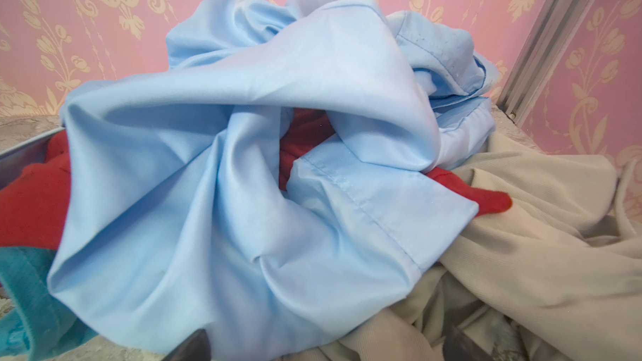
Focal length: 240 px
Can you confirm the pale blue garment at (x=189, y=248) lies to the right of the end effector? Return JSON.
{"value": false}
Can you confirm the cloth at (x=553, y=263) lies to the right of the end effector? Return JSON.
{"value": true}
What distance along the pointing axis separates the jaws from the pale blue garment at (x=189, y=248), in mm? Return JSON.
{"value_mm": 21}
